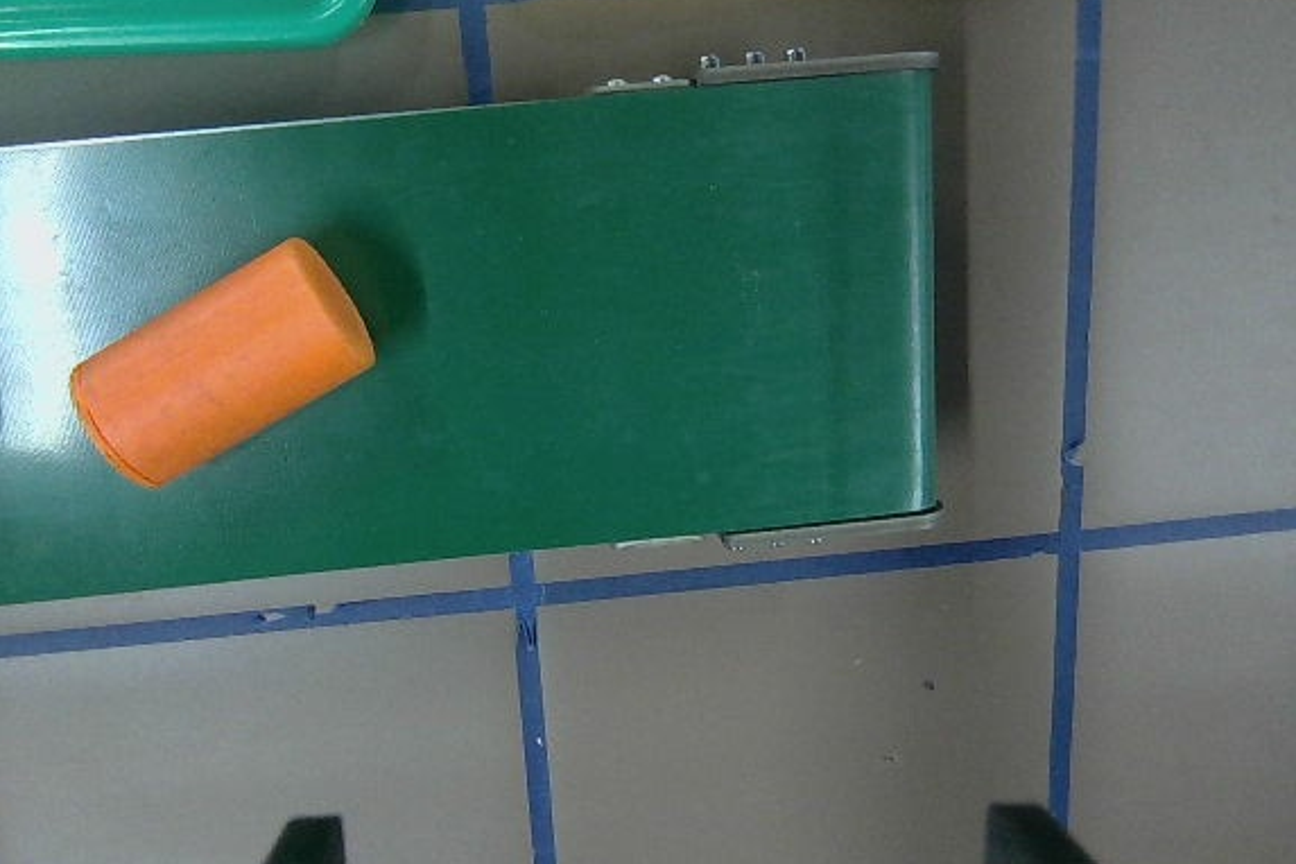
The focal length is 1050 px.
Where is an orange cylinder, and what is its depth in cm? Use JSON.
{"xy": [268, 340], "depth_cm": 32.3}
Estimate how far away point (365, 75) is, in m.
0.394
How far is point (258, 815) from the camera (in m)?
0.465
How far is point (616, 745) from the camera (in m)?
0.468
